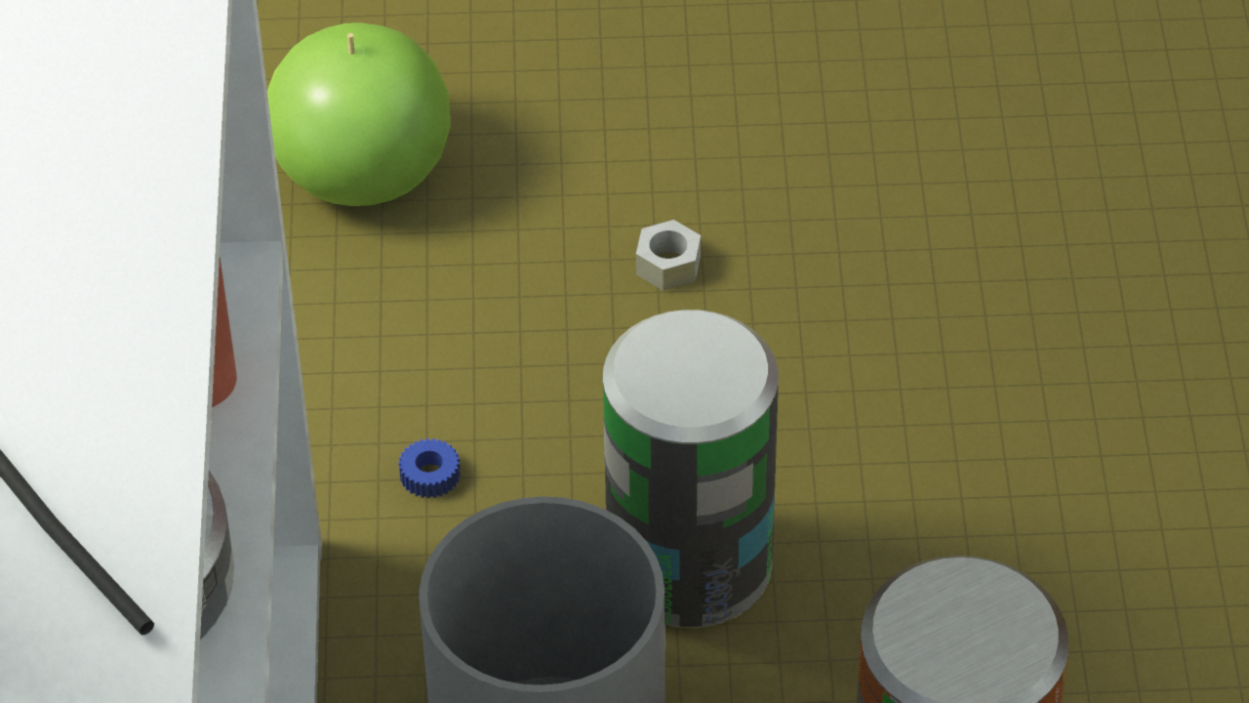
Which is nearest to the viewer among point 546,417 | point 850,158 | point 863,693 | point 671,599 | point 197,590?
point 197,590

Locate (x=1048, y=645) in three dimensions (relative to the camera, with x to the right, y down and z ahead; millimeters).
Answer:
(150, 104, 1258)

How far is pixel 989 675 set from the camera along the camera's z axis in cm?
125.0

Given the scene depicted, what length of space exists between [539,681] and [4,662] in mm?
461

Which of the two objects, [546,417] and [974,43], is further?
[974,43]

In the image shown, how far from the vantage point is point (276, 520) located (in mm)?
1406

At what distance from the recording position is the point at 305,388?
4.879ft

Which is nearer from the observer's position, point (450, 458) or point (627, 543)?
point (627, 543)

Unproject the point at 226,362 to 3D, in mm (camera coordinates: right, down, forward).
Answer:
(-137, 4, 1225)

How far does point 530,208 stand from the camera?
155.4 centimetres

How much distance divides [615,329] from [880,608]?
275 millimetres

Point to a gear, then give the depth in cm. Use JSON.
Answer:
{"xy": [429, 457], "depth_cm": 145.6}

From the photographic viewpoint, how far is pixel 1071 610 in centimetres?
140.6

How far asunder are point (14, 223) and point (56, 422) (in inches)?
3.14

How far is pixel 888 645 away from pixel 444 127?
37.9cm

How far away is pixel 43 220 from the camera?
1048mm

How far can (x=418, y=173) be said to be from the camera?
1.527 metres

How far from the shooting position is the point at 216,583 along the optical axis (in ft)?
3.791
